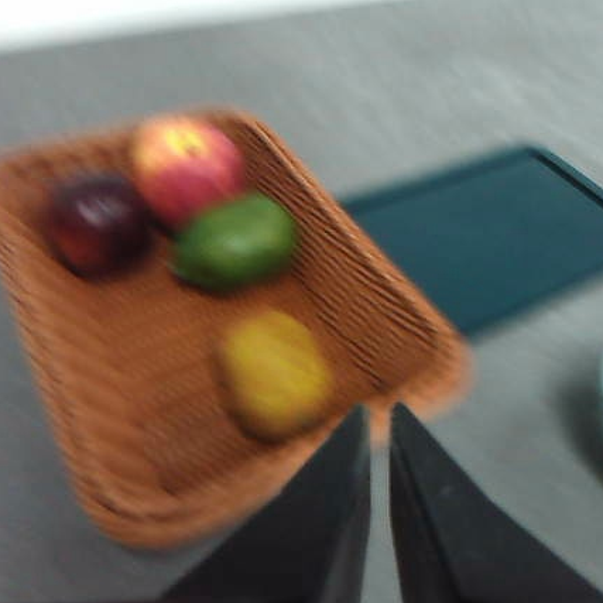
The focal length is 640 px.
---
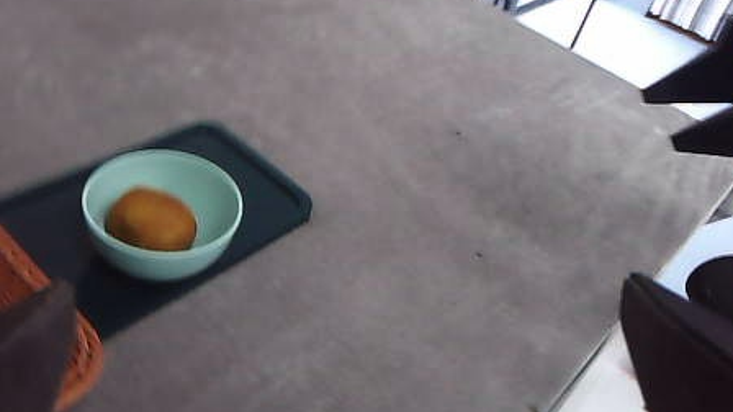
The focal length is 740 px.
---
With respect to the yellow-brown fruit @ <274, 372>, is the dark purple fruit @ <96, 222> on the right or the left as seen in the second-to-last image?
left

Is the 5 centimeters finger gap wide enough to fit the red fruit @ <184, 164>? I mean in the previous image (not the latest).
no

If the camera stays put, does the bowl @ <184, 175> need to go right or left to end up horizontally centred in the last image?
right

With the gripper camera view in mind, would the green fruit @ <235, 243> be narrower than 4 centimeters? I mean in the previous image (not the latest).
no

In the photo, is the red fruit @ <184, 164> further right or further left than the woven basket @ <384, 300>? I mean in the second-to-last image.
left

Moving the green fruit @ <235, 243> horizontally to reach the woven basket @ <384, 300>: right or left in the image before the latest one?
right

